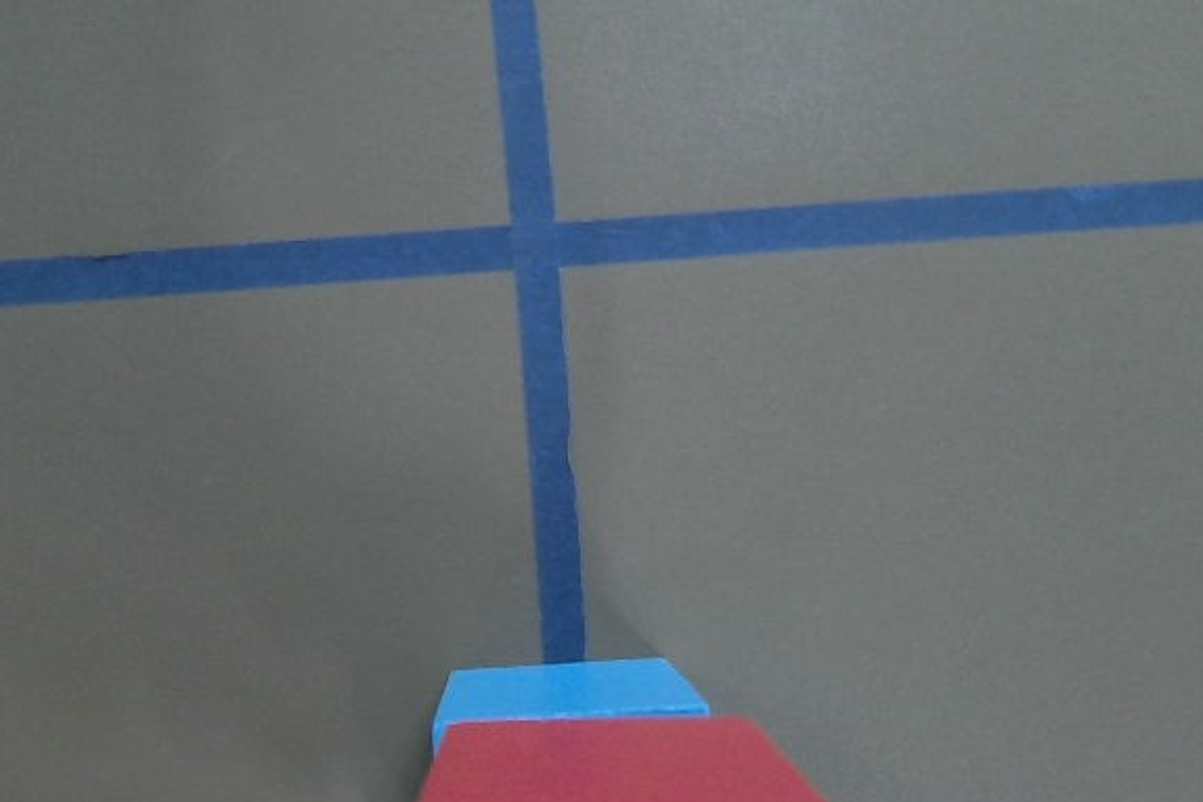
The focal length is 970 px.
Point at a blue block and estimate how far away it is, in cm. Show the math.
Pixel: (585, 689)
Opposite edges: (437, 712), (684, 679)
Apparent size = √((684 − 437)² + (712 − 679)²) = 249 px
Physical size ≈ 4.9 cm
Distance = focal length × physical size ÷ apparent size = 970 × 4.9 ÷ 249 = 19.1 cm
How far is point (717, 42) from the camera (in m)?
0.217
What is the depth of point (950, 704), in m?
0.219
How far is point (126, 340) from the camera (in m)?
0.214
